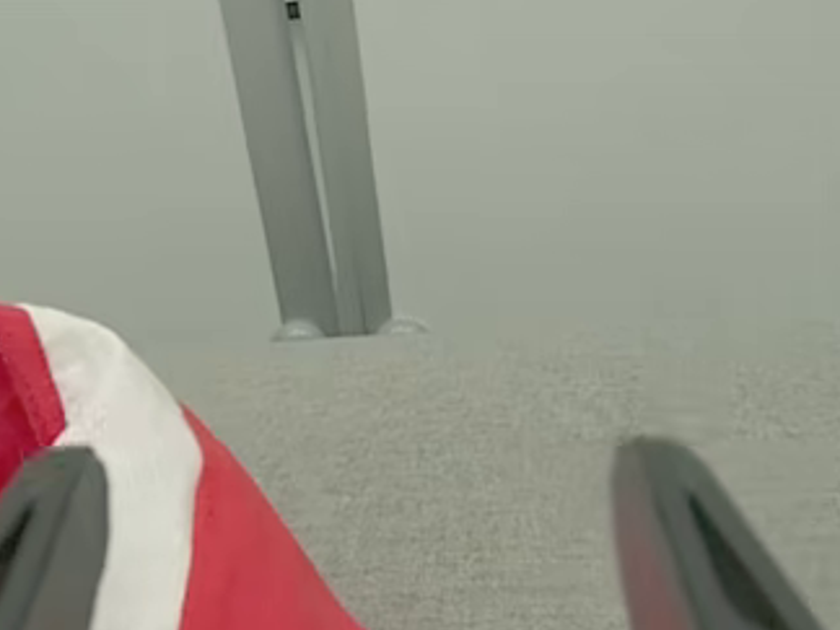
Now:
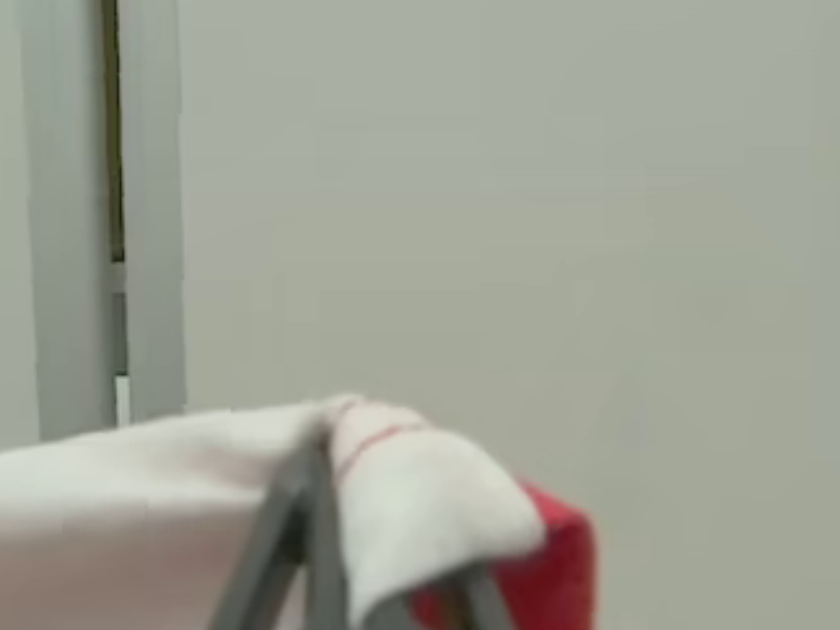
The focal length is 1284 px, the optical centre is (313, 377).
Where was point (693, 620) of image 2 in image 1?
out of view
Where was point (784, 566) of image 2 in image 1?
out of view
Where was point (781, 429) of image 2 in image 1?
out of view
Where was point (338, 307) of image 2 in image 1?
out of view
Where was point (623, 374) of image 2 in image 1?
out of view
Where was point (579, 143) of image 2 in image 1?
out of view
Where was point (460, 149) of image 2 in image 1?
out of view
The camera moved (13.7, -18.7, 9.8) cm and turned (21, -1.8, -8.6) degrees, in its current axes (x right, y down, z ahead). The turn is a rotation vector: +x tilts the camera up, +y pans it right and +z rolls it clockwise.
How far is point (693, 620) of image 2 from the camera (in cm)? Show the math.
Same point in image 1: out of view, so can't triangulate
Depth by eye ≈ 58.4 cm
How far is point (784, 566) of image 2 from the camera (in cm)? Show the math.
Same point in image 1: out of view, so can't triangulate
Depth by eye ≈ 57.3 cm
